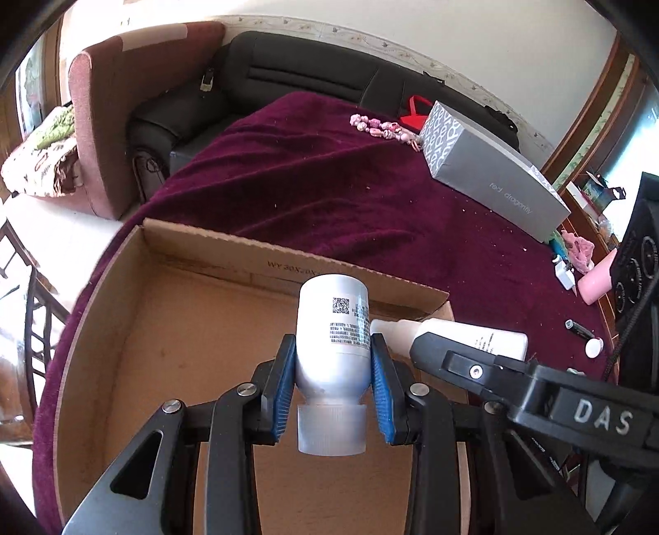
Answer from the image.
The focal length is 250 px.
Q: How far does the camera sit from the spot at x=173, y=328, in inches? Just the number.
A: 4.7
Q: The spot at x=218, y=349 vs the spot at x=309, y=359: is the first one farther from the camera? Yes or no?
A: Yes
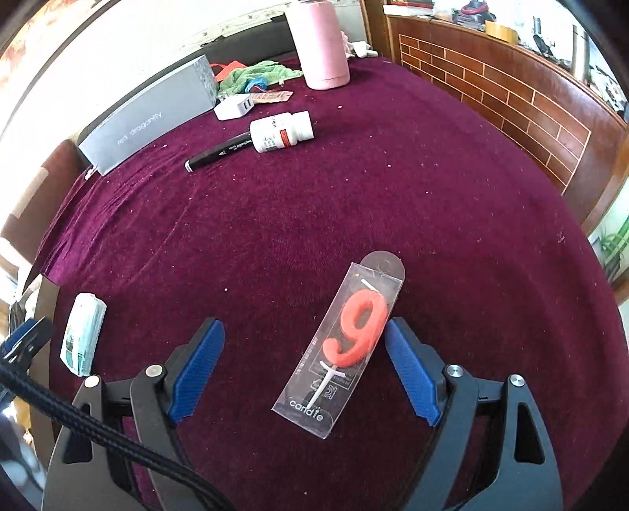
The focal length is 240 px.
Q: How far does the camera sit from the spot at x=309, y=447, in inches? Just the number.
A: 3.6
Q: The spot at x=373, y=129 vs the spot at x=188, y=348: is the first one farther from the camera? Yes or no?
A: Yes
